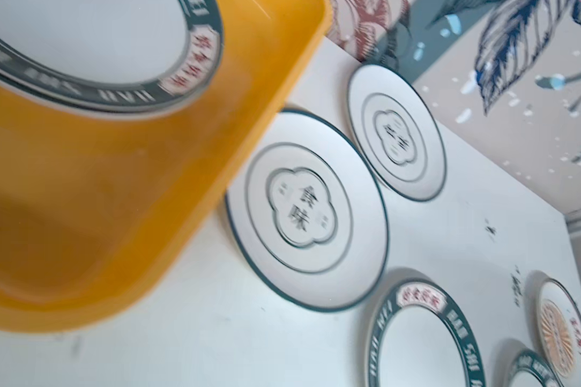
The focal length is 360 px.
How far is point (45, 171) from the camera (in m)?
0.214
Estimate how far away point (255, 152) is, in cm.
31.3
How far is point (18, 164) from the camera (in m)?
0.208
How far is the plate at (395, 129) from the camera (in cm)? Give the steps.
True span ≈ 17.8 cm
Opposite edges: (358, 69), (434, 196)
Span in pixels = √((434 - 358)² + (196 - 69)²) = 148 px
Distance = focal length · true span / span in pixels = 360 · 17.8 / 148 = 43.3 cm
